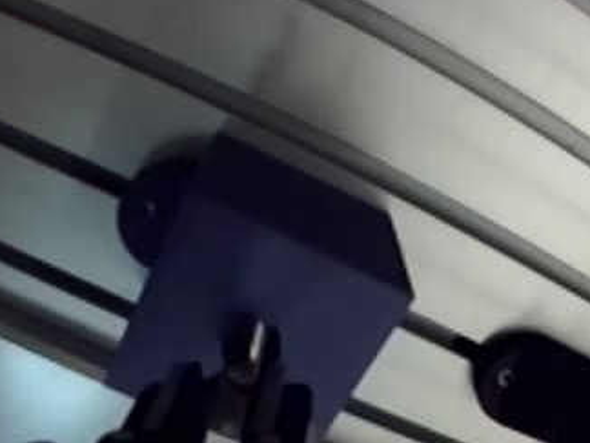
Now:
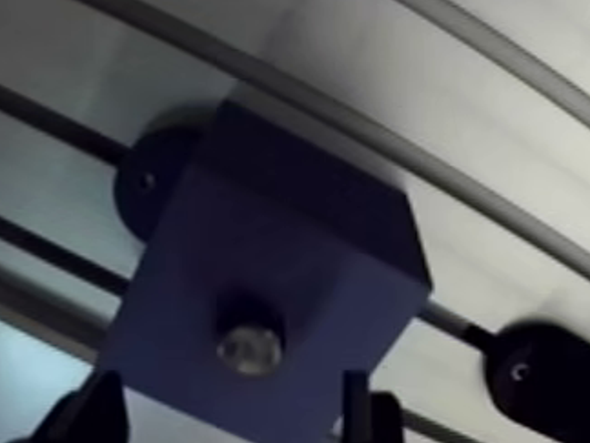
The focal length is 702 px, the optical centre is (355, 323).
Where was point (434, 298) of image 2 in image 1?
[415, 309]
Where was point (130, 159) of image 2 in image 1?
[131, 190]
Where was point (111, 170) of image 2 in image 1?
[115, 201]
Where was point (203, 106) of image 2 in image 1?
[197, 139]
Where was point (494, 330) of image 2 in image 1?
[480, 340]
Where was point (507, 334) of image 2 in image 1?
[492, 343]
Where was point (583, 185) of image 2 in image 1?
[558, 200]
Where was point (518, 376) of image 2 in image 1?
[504, 382]
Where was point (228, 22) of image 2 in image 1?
[220, 61]
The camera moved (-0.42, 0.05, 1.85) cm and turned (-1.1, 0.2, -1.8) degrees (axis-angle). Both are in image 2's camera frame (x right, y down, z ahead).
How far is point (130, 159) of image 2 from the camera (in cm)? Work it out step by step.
Match in image 1: (131, 190)
Lens distortion: too large to triangulate
Estimated depth ~ 23.0 cm
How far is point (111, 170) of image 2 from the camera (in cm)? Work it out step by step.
Match in image 1: (115, 201)
Lens distortion: too large to triangulate
Estimated depth ~ 24.0 cm
